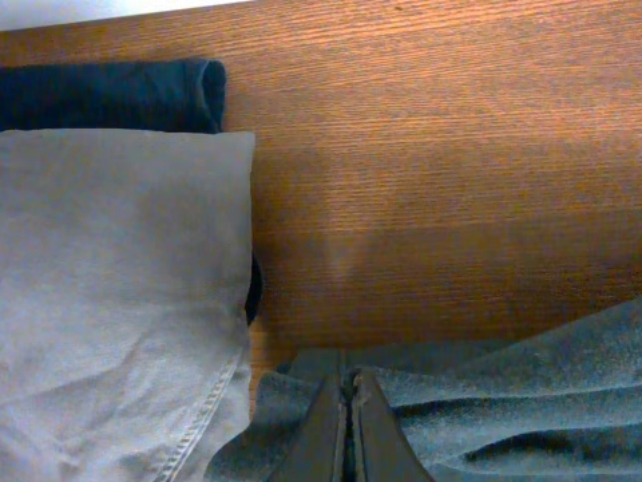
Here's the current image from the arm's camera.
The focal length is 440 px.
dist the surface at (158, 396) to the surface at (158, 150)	10.9 cm.
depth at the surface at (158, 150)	20.7 cm.
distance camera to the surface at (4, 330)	19.7 cm.
